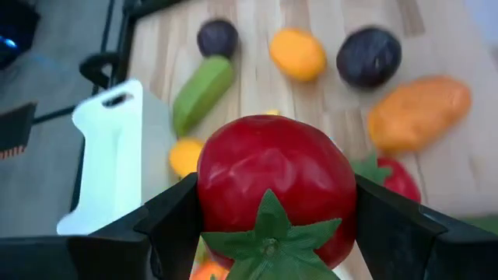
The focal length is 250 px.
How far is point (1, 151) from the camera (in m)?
2.308
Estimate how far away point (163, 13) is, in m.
0.514
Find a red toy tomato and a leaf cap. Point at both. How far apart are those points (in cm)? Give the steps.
Red toy tomato: pixel (277, 187), depth ≈ 7.7 cm
Leaf cap: pixel (271, 232), depth ≈ 7.9 cm
Offset across the image ≈ 1.5 cm
Depth offset = 7.9 − 7.7 = 0.2 cm
Straight-line distance = √(offset across the image² + depth offset²) = √(1.5² + 0.2²) = 1.5 cm
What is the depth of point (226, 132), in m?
0.094
